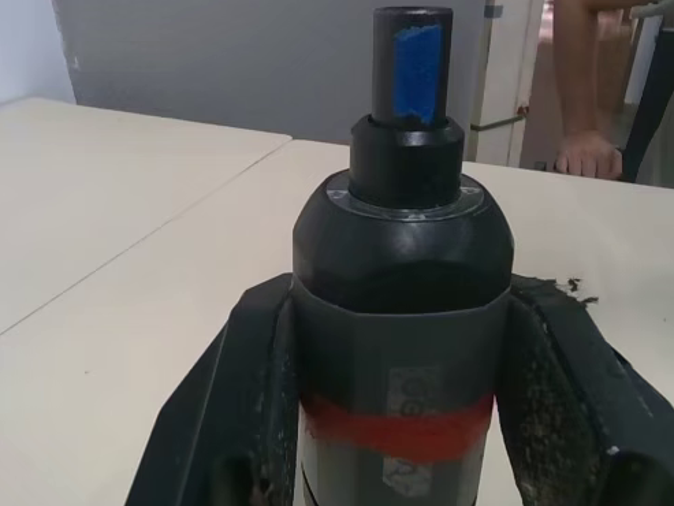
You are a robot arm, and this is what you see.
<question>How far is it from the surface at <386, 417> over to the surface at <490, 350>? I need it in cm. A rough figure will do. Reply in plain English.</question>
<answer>That's roughly 2 cm.</answer>
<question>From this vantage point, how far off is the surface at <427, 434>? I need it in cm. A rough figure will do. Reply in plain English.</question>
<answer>About 8 cm.</answer>
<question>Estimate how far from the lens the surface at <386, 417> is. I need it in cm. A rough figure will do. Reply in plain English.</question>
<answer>It's roughly 8 cm from the lens.</answer>
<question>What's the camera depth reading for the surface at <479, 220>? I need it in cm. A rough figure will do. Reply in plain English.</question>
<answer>Approximately 7 cm.</answer>
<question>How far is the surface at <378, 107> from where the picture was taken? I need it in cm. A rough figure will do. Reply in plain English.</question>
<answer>It's roughly 7 cm from the lens.</answer>
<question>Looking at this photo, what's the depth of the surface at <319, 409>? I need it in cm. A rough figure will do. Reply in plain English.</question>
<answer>About 8 cm from the camera.</answer>
